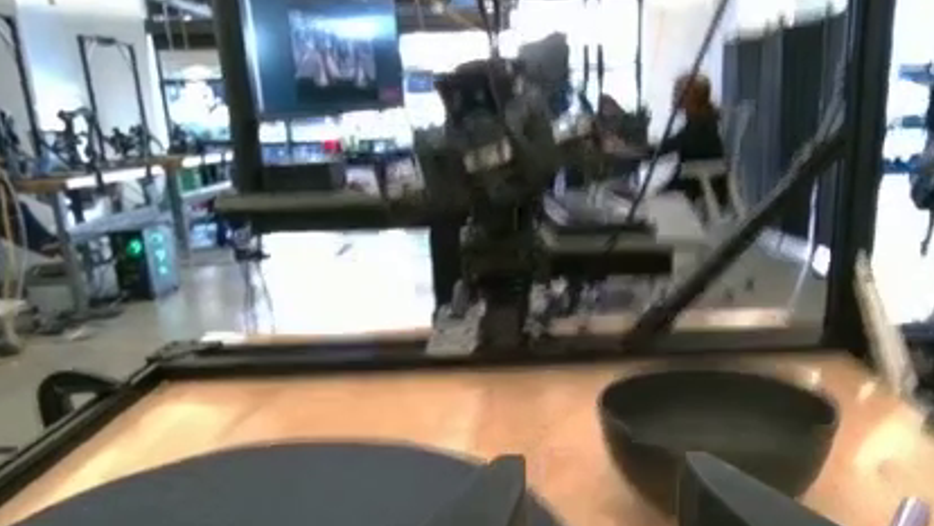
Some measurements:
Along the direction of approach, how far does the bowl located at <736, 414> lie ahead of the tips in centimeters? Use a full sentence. Only counting the approach direction, the bowl located at <736, 414> is forward of the fingertip plane by 36.8 cm.
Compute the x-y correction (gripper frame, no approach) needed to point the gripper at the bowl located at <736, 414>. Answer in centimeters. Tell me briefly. The gripper should go 13.3 cm right and 16.0 cm down.
